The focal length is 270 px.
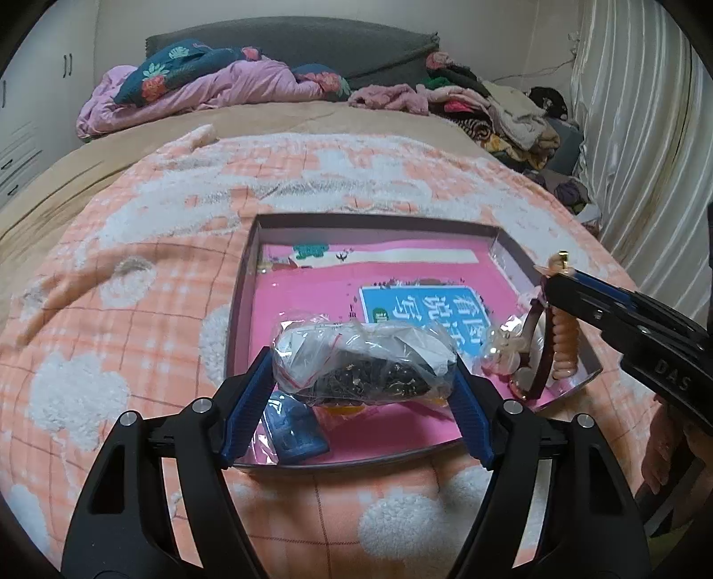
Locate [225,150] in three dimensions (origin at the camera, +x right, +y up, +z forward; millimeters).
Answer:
(-282, 290, 499)

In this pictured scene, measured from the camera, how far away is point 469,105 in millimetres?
1247

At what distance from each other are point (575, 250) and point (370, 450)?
0.509 meters

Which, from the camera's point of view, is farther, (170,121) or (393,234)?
(170,121)

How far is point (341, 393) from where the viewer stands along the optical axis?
0.099m

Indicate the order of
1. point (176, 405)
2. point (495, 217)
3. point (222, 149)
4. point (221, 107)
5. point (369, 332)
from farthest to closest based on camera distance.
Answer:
point (221, 107) > point (222, 149) > point (495, 217) > point (176, 405) > point (369, 332)

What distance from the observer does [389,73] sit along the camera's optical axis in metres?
1.487

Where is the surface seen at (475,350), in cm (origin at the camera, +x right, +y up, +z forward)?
(10.4, -5.8, 21.8)

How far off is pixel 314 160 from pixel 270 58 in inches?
61.81

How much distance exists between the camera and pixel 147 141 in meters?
0.621

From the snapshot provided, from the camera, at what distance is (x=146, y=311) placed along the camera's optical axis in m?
0.195

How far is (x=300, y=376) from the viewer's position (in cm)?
9.9

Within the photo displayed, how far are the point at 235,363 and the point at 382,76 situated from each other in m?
2.014

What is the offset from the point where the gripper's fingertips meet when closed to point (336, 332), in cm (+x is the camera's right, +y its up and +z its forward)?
(-0.7, 1.6, -2.6)

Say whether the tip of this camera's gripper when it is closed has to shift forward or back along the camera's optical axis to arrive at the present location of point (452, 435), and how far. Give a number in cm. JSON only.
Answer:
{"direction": "forward", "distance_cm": 3.2}

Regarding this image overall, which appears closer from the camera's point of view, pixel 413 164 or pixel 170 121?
pixel 413 164

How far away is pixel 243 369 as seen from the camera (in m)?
0.168

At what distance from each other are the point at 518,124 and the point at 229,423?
1.857 metres

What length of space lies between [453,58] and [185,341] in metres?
2.279

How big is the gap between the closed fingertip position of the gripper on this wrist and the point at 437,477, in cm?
10.8

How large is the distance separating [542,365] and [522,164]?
69.16 inches

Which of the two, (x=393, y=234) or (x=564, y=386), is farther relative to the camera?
(x=393, y=234)

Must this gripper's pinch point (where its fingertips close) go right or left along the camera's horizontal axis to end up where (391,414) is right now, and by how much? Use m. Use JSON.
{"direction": "right", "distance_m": 0.025}

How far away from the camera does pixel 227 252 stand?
0.845 ft

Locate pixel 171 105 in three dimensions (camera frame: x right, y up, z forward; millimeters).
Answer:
(-867, 838, 866)

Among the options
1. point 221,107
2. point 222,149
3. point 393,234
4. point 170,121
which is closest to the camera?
point 393,234

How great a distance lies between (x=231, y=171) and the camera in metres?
0.410
